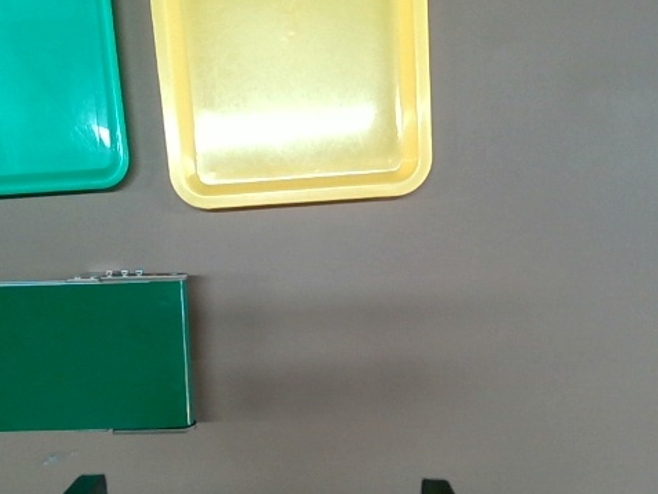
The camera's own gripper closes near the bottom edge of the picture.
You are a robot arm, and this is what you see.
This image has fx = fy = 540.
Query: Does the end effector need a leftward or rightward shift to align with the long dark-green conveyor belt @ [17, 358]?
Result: left
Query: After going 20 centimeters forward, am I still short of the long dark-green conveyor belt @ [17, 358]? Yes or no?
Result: yes
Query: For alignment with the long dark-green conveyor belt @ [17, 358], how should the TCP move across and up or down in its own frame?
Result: left by 26.8 centimeters, down by 4.1 centimeters
